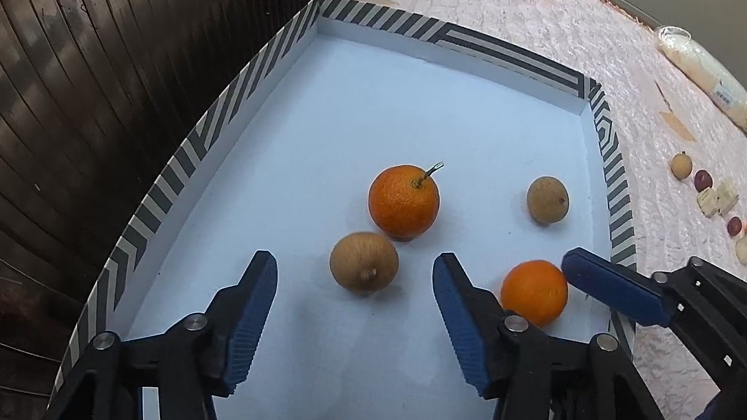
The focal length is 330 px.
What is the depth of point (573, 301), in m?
0.136
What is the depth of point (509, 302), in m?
0.122
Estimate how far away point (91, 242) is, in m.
0.247
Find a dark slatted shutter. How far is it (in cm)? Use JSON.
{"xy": [117, 20], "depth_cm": 20.9}
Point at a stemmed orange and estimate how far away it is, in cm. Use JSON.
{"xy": [404, 201], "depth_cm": 13.3}
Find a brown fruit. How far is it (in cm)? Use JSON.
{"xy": [364, 263], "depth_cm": 11.1}
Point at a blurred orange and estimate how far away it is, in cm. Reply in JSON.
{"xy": [533, 293], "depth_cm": 11.4}
